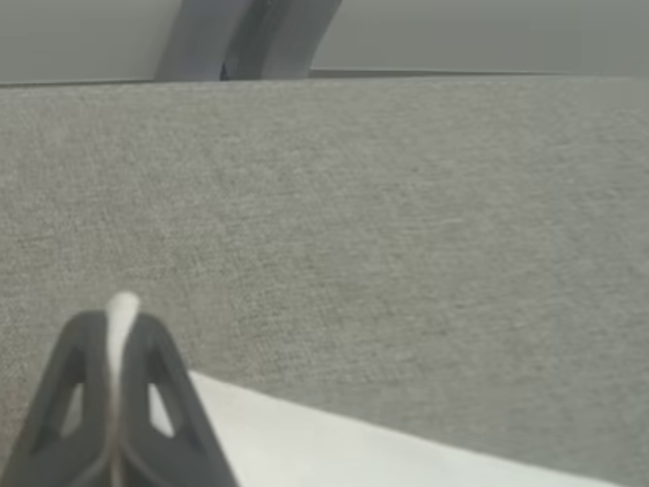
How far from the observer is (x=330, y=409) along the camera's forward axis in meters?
0.155

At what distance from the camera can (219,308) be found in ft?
0.511

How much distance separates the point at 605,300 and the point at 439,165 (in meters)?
0.050

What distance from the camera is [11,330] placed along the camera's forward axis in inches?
5.27

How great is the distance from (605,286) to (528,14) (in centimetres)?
40.8

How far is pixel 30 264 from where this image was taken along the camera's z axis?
143mm

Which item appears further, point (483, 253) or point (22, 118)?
point (483, 253)

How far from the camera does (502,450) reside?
167mm

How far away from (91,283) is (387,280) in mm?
66

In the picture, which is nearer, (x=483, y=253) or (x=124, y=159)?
(x=124, y=159)

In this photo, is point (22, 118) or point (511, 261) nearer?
point (22, 118)

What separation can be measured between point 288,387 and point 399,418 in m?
0.024

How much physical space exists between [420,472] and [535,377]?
3.8 cm

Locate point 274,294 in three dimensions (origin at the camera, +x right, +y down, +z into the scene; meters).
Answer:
(-0.010, 0.011, 0.163)

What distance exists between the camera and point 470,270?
0.625 ft

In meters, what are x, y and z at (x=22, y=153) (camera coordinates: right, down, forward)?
(-0.063, -0.020, 0.157)

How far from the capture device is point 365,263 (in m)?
0.178

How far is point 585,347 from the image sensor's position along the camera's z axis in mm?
192

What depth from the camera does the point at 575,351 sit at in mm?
190

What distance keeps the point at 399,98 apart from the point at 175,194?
3.04 inches

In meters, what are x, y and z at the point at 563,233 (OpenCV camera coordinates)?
(0.058, -0.002, 0.211)
